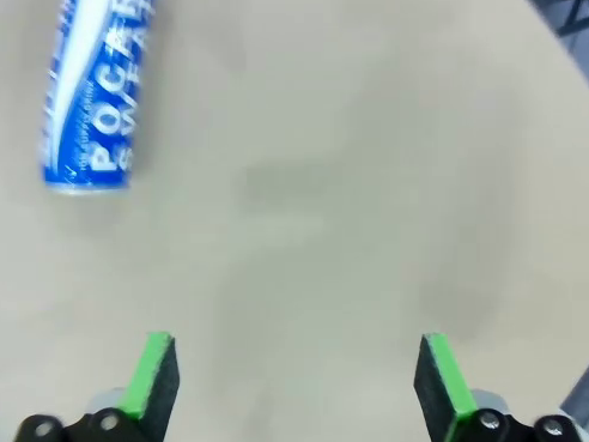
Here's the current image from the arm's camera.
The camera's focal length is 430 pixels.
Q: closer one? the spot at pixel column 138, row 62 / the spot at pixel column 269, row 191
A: the spot at pixel column 138, row 62
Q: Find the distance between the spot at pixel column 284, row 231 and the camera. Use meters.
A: 0.283 meters
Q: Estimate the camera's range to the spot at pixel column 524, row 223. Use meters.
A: 0.326 meters
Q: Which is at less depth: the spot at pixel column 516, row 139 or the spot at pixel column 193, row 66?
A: the spot at pixel column 193, row 66
